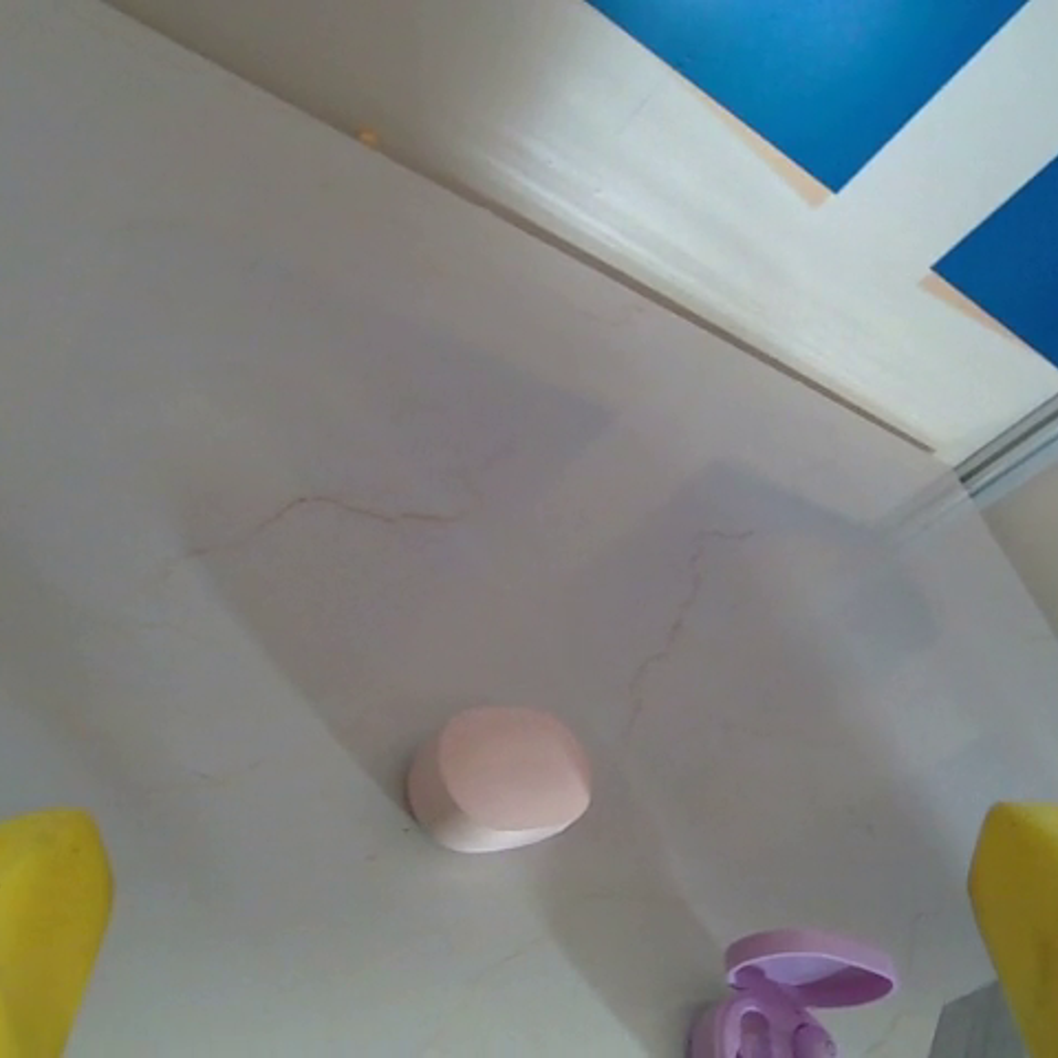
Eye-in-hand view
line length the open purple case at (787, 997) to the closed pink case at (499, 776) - 13.0 centimetres.
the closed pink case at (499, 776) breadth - 6.0 centimetres.
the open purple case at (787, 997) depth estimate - 28.7 centimetres.
